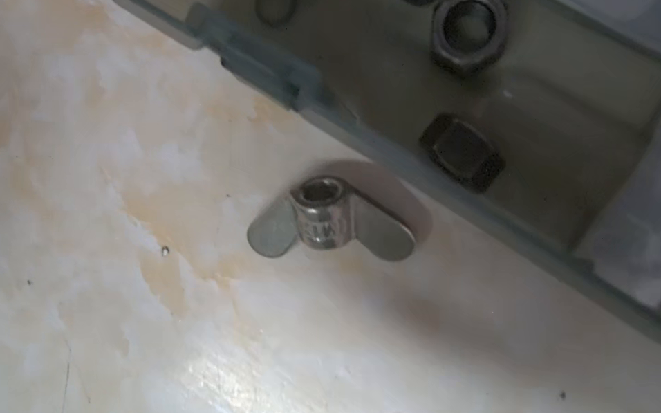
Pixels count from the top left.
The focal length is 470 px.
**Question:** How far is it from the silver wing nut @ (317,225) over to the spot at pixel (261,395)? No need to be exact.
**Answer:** 6 cm

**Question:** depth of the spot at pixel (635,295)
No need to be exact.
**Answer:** 9 cm

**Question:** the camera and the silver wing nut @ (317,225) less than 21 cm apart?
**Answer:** yep

